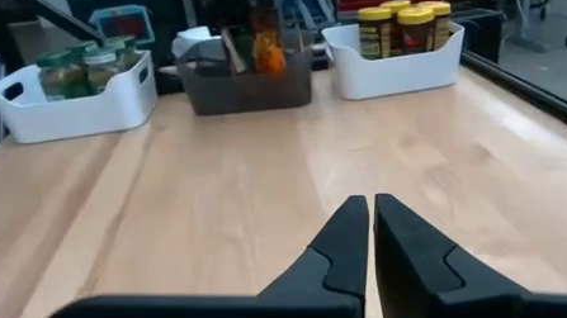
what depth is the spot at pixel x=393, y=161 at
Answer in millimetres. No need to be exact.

Around 429 mm

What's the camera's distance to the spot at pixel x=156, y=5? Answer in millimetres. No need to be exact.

Around 2544 mm

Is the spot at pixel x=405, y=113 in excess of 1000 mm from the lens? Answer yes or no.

No

